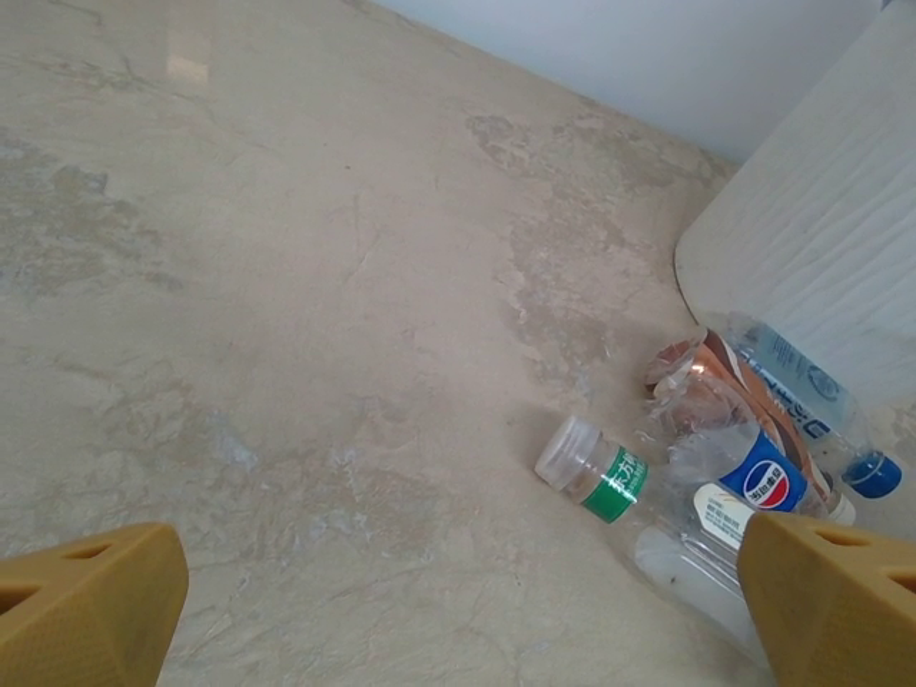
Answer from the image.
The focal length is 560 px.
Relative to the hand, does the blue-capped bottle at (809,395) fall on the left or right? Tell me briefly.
Confirmed: right.
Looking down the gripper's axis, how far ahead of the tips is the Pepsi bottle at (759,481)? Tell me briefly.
About 6.8 in along the axis.
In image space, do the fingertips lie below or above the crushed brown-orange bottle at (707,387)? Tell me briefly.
The fingertips appear below the crushed brown-orange bottle at (707,387) in the camera image.
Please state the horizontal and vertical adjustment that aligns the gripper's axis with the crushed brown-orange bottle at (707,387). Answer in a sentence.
The gripper should go 6.1 in to the right and 4.1 in down.
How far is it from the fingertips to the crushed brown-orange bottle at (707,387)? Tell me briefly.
11.6 in from the fingertips.
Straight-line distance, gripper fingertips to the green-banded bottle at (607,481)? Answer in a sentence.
I'd put it at 8.5 in.
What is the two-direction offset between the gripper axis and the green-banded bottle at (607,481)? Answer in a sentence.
The alignment correction needed for the green-banded bottle at (607,481) in the end effector's frame is 3.1 in to the right and 4.8 in down.
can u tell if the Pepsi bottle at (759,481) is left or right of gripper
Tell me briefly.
right
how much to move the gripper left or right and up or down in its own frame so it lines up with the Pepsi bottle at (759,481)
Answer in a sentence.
Aligning the claw with the Pepsi bottle at (759,481) in gripper coordinates takes 6.6 in to the right and 5.2 in down.
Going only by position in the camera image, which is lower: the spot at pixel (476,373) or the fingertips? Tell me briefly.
The fingertips are lower in the camera image.
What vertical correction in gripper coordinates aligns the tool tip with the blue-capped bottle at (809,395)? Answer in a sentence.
The TCP, moving up or down in the gripper frame to center on the blue-capped bottle at (809,395), needs to go 5.1 in down.
